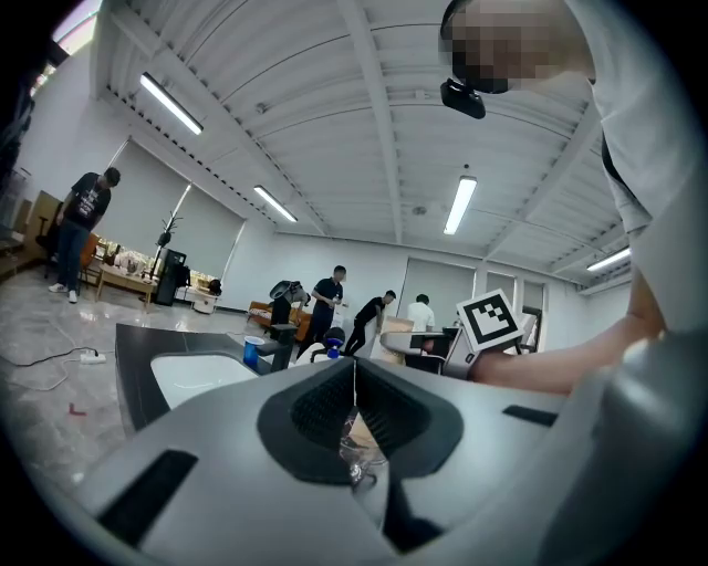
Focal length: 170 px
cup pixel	(251,354)
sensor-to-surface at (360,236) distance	3.99 m
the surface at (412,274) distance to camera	3.68 m
